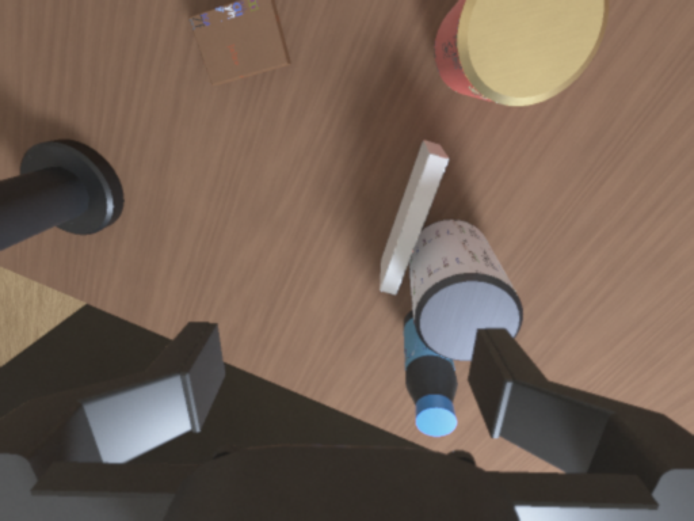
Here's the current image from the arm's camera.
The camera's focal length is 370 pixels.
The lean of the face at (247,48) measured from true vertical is 90°.
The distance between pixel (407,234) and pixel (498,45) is 14.0cm.
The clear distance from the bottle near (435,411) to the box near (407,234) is 5.5cm.
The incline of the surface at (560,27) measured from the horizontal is 0°.
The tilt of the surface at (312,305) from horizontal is 0°.
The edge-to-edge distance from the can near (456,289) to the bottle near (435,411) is 2.4cm.
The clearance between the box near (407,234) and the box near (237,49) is 12.2cm.
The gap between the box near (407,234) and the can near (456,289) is 0.7cm.
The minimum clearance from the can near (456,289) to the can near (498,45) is 10.2cm.
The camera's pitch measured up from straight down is 27°.
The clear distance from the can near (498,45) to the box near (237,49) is 11.1cm.
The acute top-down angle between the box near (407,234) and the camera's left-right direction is 75°.
